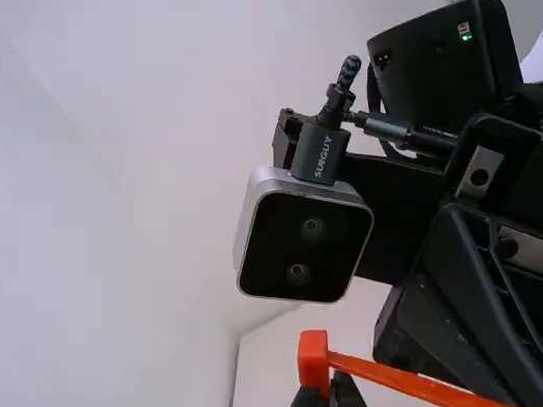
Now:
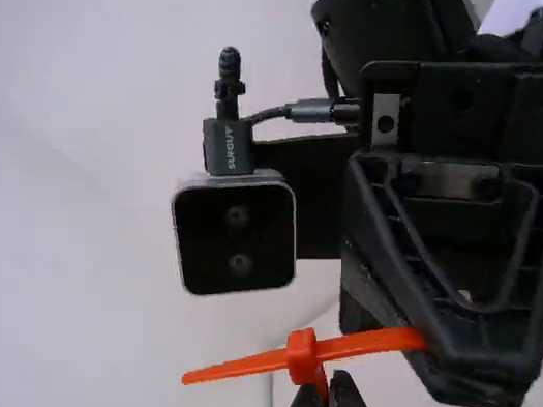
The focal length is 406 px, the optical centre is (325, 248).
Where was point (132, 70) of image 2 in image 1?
[146, 34]
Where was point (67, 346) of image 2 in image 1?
[40, 303]
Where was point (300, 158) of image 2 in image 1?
moved
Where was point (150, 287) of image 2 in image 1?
[129, 255]
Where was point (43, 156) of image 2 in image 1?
[38, 105]
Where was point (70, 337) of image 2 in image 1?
[44, 294]
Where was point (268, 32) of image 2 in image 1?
[289, 22]
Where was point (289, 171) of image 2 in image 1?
moved
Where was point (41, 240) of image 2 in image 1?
[26, 191]
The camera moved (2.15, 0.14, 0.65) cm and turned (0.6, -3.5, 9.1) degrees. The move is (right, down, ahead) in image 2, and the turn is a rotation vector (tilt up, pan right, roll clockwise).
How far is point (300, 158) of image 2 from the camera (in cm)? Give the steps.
Same point in image 1: it moved, so can't triangulate
Depth ≈ 15.5 cm
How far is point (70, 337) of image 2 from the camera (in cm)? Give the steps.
Same point in image 1: (44, 294)
Lens distortion: small
With the camera's turn undone = (44, 294) rotated by (-0.6, 3.5, -9.1) degrees = (89, 337)
Shift in x = 89 - 70 = 19 px
Pixels from centre = 89 - 325 = -236 px
Depth = (focal length * move right - pixels from centre * move ahead) / shift = (406 * 2.15 - (-236) * 0.65) / 19 = (872.9 - (-153.4)) / 19 = 1026.3 / 19 = 54.0 cm
